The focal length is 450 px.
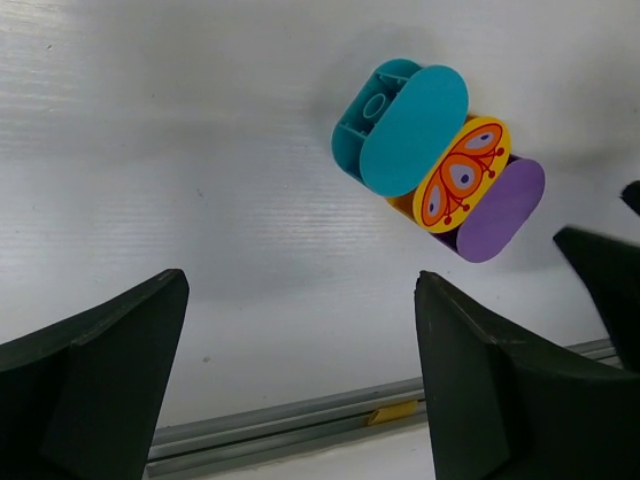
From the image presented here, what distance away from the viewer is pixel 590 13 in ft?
0.809

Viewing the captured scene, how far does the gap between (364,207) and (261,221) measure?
5.7cm

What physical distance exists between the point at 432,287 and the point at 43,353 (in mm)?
92

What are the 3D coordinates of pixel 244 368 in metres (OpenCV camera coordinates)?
(-0.044, 0.074, 0.261)

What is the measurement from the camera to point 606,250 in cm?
19.8

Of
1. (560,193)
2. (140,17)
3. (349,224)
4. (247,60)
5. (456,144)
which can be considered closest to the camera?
(140,17)

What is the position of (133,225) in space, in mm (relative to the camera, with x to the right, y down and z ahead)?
(-84, -6, 201)

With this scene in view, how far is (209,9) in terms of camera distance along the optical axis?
0.175 m

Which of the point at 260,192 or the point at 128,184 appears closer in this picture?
the point at 128,184

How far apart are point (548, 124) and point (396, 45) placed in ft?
0.387

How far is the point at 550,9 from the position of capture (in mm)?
236

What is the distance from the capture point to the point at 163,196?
20.0 cm

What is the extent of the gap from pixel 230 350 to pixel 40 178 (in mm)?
130

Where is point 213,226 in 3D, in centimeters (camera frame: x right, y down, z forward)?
(-5.1, -0.6, 21.6)

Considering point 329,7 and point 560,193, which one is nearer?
point 329,7

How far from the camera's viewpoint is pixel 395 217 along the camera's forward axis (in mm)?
256

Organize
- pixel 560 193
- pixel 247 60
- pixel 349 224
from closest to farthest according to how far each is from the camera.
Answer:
1. pixel 247 60
2. pixel 349 224
3. pixel 560 193

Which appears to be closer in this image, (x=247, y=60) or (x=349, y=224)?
(x=247, y=60)

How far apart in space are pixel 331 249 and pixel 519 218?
0.343 ft

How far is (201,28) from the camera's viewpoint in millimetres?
177

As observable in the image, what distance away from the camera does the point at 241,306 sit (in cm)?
24.2

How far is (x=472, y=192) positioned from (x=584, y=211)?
141 mm

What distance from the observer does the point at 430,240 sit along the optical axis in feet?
0.896
